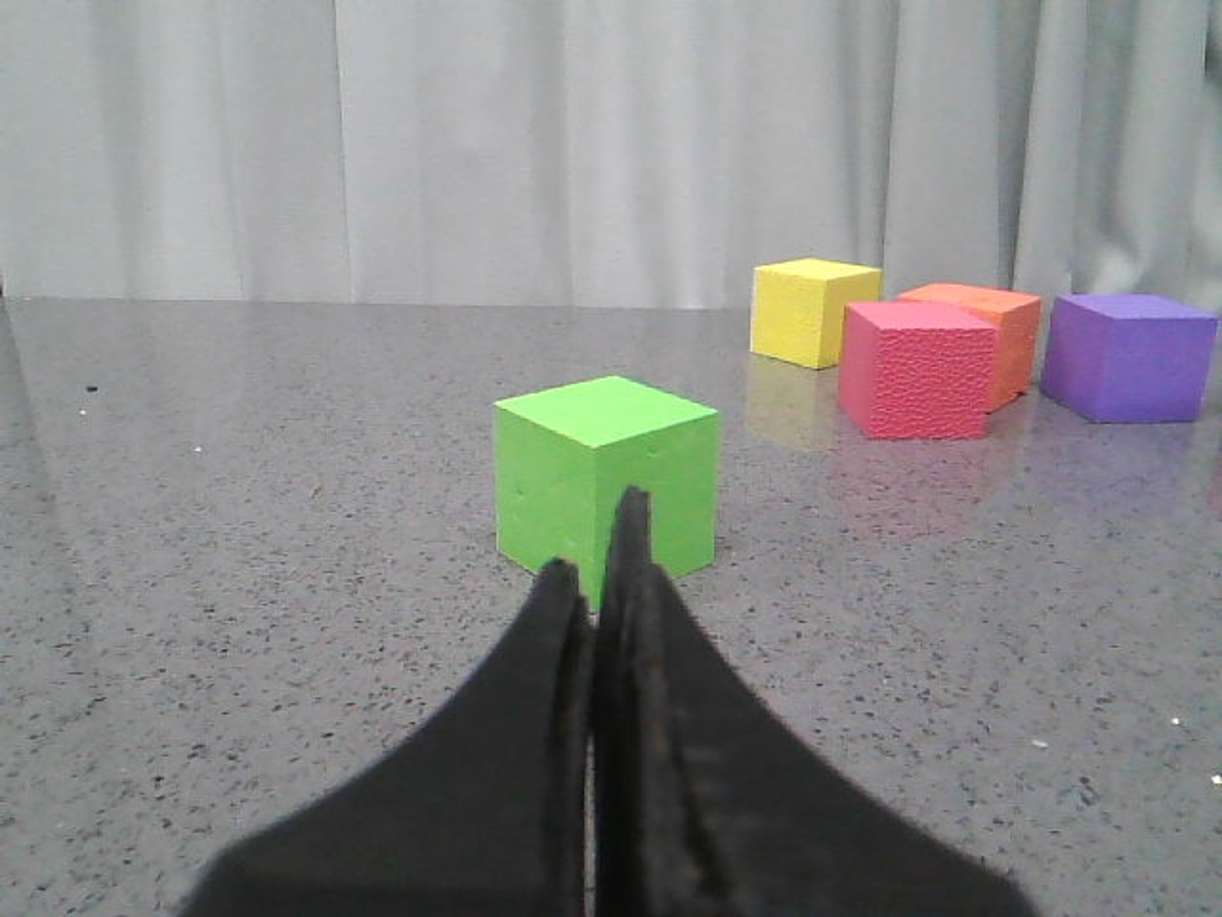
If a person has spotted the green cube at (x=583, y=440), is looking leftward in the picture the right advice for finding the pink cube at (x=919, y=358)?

no

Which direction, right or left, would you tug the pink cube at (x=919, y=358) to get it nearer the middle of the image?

left

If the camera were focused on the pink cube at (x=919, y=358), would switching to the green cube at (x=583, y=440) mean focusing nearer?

yes

